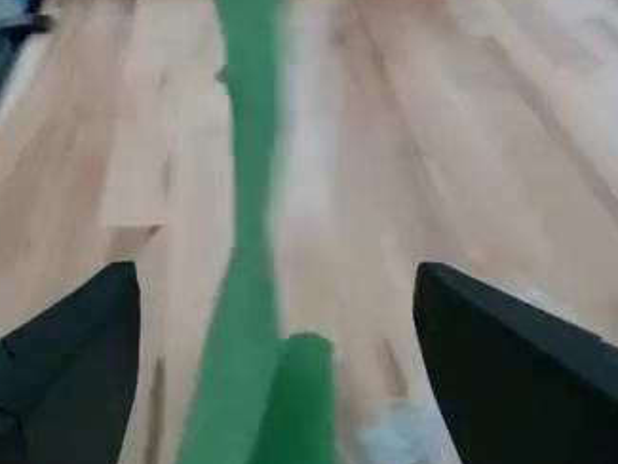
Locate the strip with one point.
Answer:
(244, 177)

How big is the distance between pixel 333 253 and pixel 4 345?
295mm

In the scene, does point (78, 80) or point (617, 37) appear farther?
point (617, 37)

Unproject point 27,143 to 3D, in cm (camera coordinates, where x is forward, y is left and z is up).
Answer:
(42.0, 20.4, 6.4)

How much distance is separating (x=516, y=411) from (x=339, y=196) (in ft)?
1.040

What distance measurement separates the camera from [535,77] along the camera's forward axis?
511mm

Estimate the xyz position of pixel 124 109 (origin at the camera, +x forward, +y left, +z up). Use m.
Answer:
(0.458, 0.143, 0.095)

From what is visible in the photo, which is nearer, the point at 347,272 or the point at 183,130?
the point at 347,272

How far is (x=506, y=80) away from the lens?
0.504m

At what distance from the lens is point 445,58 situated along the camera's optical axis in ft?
1.740

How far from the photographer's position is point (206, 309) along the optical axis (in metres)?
0.325

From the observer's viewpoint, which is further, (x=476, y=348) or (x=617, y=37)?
(x=617, y=37)

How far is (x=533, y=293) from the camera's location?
347 millimetres

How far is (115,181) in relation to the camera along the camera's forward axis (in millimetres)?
396

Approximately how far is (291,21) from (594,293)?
0.361 metres

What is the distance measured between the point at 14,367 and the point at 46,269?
0.298 metres

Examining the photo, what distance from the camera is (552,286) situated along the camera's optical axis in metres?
0.352

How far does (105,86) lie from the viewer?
1.573 feet
